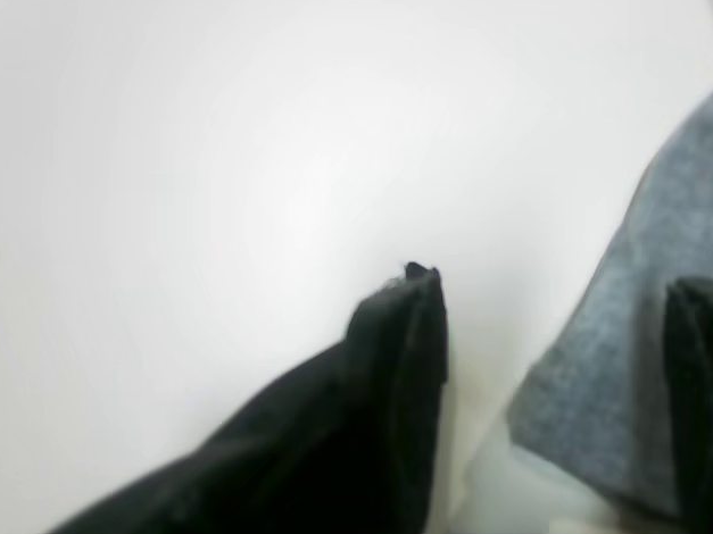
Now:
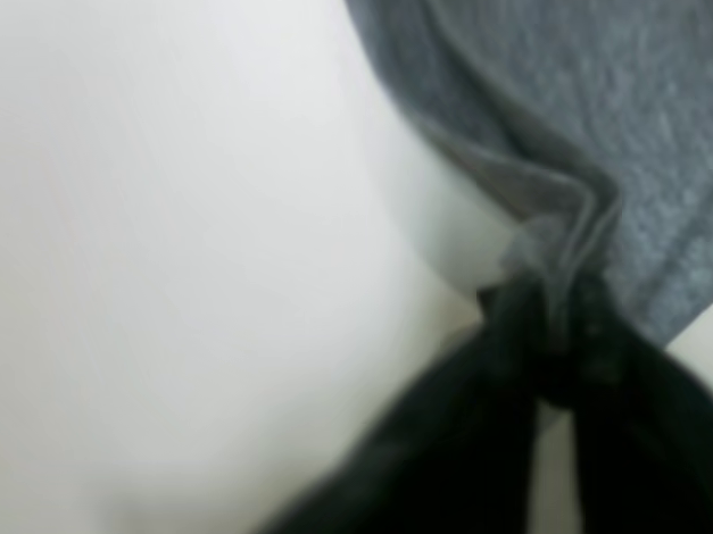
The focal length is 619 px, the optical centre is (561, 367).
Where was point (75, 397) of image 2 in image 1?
out of view
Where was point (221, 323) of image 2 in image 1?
out of view
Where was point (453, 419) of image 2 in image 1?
on the gripper
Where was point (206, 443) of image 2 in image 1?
out of view
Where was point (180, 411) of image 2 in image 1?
out of view
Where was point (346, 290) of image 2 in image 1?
out of view
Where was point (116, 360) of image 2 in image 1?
out of view
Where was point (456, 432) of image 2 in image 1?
on the gripper
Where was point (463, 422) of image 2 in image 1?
on the gripper
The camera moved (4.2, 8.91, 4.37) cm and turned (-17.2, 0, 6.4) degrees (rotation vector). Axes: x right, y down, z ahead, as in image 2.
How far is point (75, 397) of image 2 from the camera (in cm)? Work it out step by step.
Same point in image 1: out of view, so can't triangulate
Depth by eye ≈ 13.5 cm
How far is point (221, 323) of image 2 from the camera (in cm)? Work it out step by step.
Same point in image 1: out of view, so can't triangulate
Depth by eye ≈ 13.8 cm
